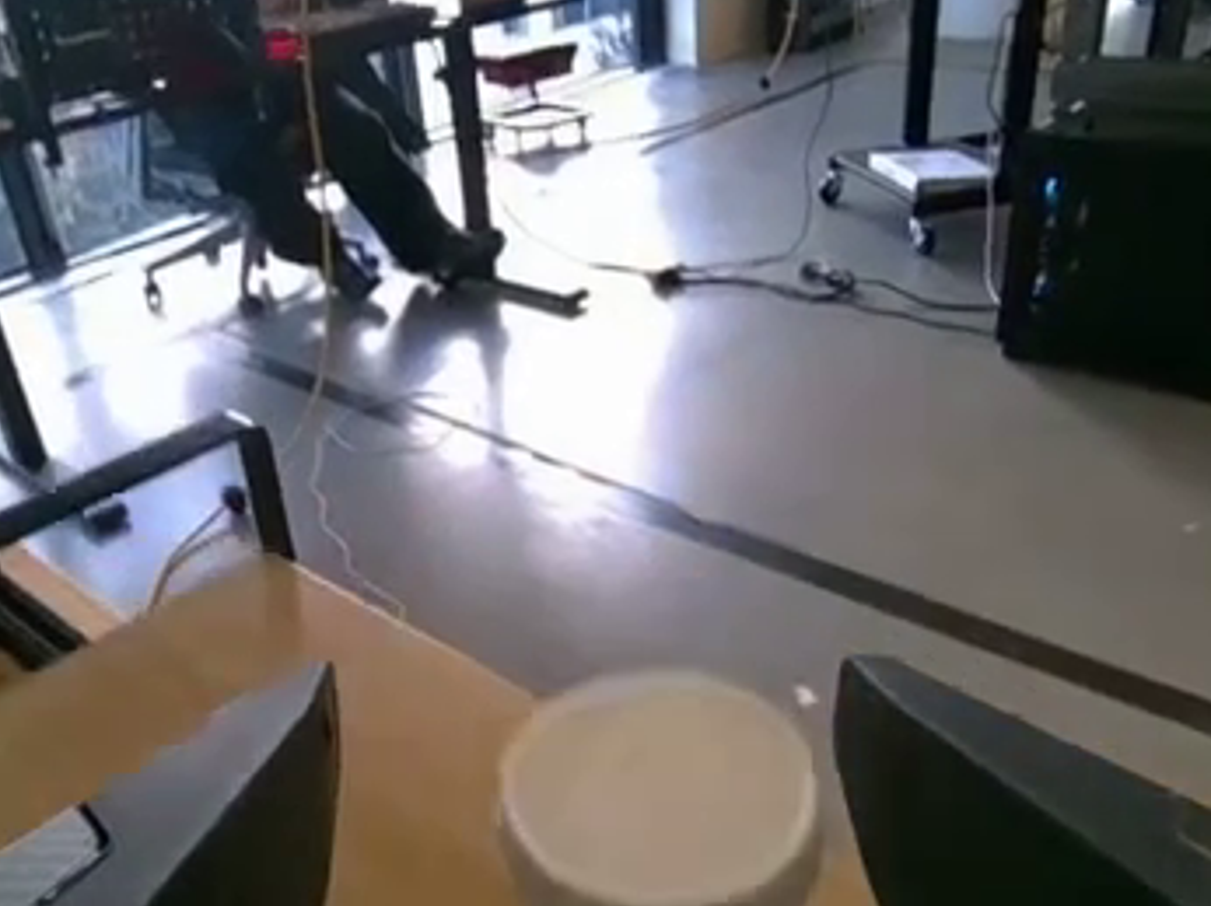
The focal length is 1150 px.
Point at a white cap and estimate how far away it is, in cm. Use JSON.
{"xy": [659, 785], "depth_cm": 9.3}
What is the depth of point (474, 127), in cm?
298.9
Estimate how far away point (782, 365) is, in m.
2.574
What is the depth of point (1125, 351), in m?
2.346
